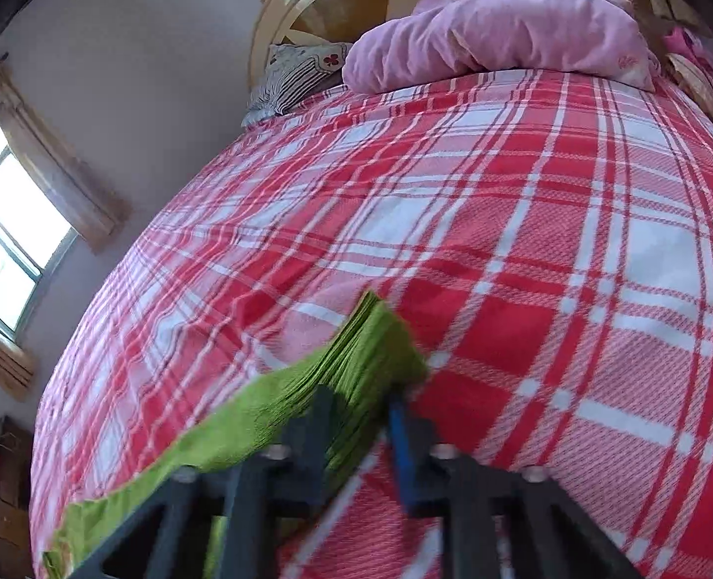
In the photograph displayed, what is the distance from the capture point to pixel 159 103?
146.6cm

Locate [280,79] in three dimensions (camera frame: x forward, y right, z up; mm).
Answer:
(887, -270, 772)

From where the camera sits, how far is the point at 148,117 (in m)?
1.451

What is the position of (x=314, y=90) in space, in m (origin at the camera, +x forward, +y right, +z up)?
(0.819, -0.134, 0.646)

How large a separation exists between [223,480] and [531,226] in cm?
20.1

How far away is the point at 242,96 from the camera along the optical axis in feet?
6.085

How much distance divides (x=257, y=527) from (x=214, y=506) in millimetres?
22

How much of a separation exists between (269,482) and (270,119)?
1090mm

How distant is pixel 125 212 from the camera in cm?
151.3

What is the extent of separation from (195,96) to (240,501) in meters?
2.413

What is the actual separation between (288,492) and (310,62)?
3.648ft

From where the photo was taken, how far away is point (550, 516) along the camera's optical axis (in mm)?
45

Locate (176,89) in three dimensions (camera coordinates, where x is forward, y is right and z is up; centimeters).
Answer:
(150.6, -125.0, 144.2)

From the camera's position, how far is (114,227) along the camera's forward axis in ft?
4.780

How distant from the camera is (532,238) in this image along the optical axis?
0.525ft

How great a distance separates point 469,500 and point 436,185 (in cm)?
23.1

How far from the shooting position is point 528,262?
0.152 metres

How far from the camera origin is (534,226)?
165mm
